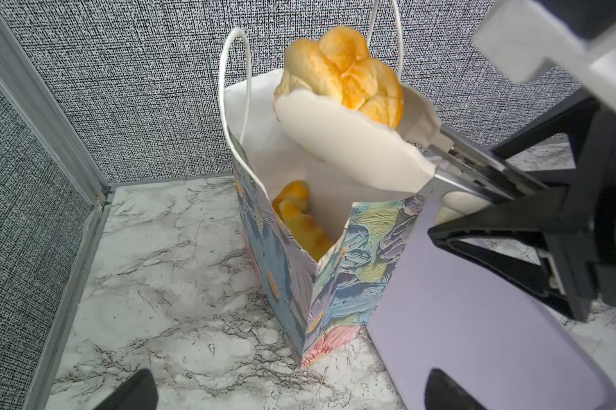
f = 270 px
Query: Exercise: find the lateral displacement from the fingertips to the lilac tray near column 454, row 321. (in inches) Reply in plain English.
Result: Lining my fingers up with the lilac tray near column 454, row 321 takes a sideways move of 9.9 inches right.
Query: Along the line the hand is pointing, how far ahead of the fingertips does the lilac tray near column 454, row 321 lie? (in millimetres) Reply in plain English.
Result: In the pointing direction, the distance still to close between the jaws and the lilac tray near column 454, row 321 is 242 millimetres.
